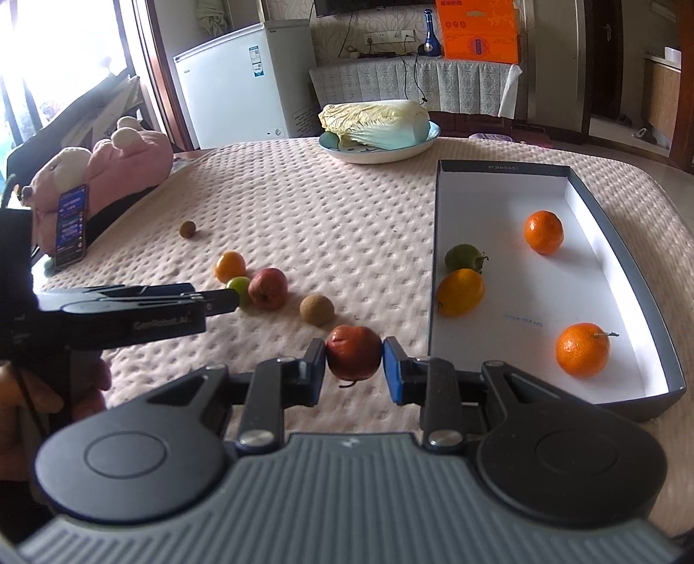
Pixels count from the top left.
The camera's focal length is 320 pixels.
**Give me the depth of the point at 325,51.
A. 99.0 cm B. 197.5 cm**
B. 197.5 cm

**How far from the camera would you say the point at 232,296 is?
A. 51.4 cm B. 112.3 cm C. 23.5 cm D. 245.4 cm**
C. 23.5 cm

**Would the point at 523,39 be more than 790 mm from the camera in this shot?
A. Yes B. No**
A. Yes

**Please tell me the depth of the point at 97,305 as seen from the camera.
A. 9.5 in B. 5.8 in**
B. 5.8 in

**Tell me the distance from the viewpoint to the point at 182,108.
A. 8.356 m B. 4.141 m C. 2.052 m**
C. 2.052 m

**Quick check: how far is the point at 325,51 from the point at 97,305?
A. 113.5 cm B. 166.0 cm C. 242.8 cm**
C. 242.8 cm

